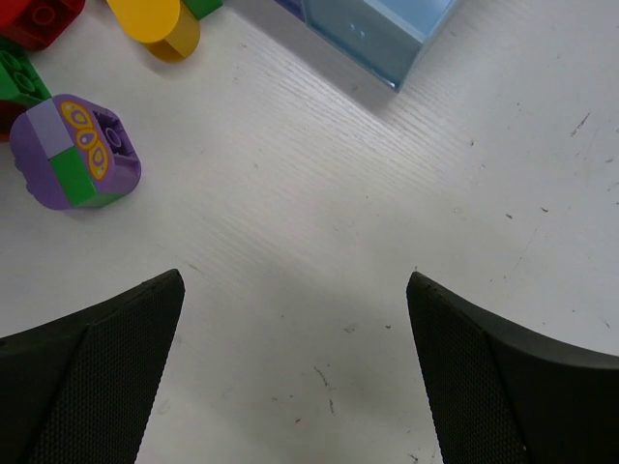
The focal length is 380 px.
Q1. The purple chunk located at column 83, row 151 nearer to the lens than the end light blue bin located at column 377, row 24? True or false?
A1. False.

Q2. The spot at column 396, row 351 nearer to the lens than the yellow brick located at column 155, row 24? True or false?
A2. False.

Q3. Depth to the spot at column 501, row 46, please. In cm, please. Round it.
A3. 23 cm from the camera.

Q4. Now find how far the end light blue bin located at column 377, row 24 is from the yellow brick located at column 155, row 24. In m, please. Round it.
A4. Somewhere around 0.13 m.

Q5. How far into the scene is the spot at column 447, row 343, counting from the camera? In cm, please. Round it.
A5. Roughly 11 cm.

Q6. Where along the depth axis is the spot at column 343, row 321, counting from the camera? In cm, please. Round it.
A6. Depth: 25 cm.

